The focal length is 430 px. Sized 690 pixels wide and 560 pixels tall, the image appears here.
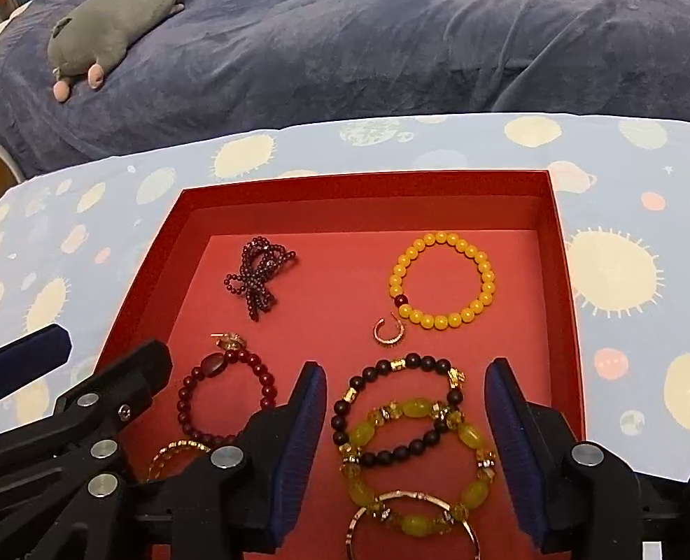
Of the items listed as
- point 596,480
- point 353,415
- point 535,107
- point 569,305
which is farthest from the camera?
point 535,107

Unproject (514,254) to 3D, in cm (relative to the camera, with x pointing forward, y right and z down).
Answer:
(24.7, 10.1, -1.5)

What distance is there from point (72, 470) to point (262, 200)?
22.7cm

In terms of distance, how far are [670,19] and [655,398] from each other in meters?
0.762

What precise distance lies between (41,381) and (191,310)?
0.156 m

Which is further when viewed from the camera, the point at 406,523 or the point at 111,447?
the point at 406,523

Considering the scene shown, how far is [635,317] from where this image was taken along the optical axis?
0.667 feet

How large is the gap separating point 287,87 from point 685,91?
75.3 centimetres

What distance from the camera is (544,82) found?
0.644 m

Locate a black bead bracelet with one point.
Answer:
(423, 360)

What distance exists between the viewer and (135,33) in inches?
34.43

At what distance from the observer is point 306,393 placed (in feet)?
0.346

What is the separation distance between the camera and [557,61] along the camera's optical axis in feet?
2.004

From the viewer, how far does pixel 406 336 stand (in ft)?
0.772

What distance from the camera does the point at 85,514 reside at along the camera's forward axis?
0.061 m

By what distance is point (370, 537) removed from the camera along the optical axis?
177 millimetres

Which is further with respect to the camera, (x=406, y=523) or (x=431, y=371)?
(x=431, y=371)

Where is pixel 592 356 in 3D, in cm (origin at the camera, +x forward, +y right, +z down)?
(19.9, 12.8, 4.1)

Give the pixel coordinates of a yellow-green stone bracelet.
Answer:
(416, 409)
